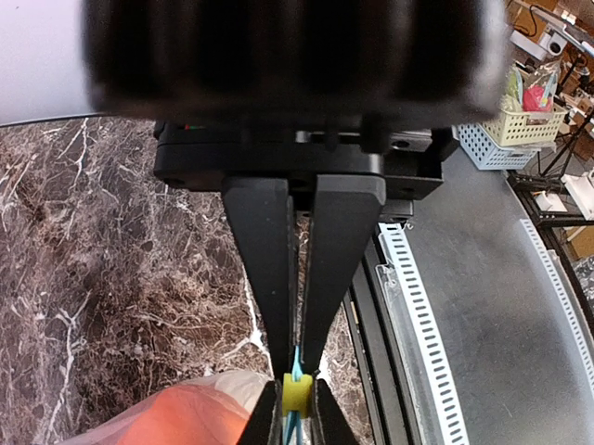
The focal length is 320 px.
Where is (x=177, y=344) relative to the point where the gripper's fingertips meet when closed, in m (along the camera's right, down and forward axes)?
(-0.124, 0.077, 0.223)

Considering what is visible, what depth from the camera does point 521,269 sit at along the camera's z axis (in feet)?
1.56

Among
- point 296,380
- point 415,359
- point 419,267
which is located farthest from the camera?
point 419,267

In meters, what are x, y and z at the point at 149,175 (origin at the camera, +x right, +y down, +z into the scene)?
(-0.210, -0.073, 0.446)

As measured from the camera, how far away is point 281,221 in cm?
8.9

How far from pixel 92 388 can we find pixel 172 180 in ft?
1.00

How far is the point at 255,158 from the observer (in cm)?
8.7

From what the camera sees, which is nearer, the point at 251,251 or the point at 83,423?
the point at 251,251

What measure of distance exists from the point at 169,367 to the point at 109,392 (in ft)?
0.24

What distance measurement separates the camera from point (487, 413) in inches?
12.30

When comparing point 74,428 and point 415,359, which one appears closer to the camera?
point 74,428

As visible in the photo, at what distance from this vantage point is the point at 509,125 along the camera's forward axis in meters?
0.51

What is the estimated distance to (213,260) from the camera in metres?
0.39

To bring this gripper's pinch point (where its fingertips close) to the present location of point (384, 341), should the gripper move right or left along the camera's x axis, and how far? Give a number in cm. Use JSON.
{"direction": "right", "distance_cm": 11.6}

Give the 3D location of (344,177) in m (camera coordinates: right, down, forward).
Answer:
(0.015, -0.013, 0.085)

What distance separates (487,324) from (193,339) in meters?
0.41

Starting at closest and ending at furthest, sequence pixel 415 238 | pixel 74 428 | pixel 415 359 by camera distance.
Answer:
pixel 74 428, pixel 415 359, pixel 415 238

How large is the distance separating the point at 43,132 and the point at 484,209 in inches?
34.14

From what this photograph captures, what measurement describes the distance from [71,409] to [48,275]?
0.557 ft

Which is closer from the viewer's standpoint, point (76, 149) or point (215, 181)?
point (215, 181)

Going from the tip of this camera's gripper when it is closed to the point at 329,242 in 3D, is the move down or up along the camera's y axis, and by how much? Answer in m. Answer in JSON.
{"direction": "up", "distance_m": 0.049}

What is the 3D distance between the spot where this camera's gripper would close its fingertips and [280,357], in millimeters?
13

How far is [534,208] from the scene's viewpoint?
1.938 feet

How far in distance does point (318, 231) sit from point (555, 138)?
2.652 ft

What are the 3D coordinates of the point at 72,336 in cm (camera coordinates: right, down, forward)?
(-24.6, 12.8, 28.8)

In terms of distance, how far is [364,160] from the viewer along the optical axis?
0.280 feet

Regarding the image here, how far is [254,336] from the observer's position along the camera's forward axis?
1.112 feet
